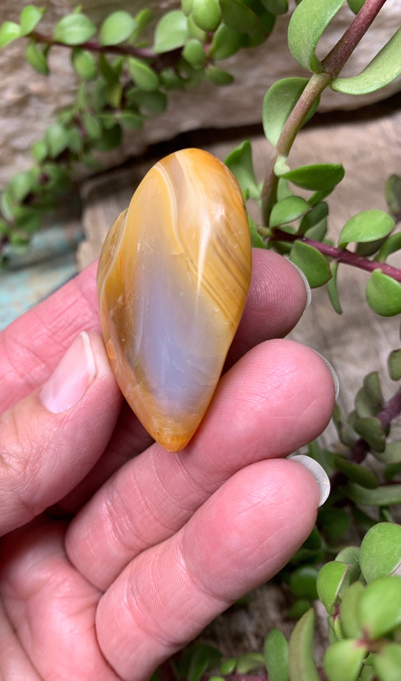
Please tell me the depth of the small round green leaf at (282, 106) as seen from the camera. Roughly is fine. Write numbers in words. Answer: fifteen centimetres
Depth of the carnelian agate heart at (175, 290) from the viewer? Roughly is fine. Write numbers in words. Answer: fourteen centimetres
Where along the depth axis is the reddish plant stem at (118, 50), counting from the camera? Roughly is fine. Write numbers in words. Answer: nineteen centimetres
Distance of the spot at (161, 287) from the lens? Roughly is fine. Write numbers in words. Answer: fourteen centimetres
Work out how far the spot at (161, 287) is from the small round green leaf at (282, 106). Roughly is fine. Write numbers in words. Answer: four centimetres
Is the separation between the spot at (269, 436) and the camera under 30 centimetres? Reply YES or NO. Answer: YES
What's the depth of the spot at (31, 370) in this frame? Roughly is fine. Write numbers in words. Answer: nineteen centimetres
